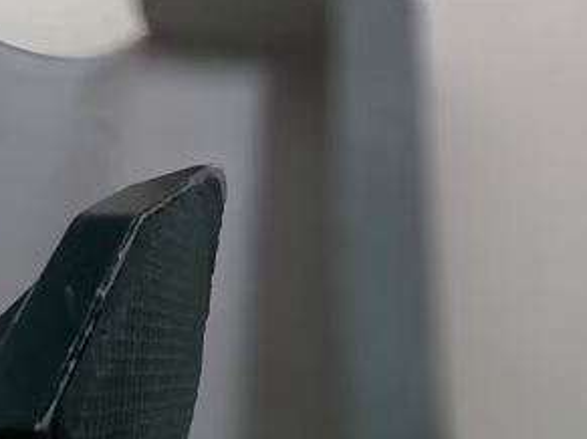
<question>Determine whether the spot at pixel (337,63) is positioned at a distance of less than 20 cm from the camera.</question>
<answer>yes</answer>
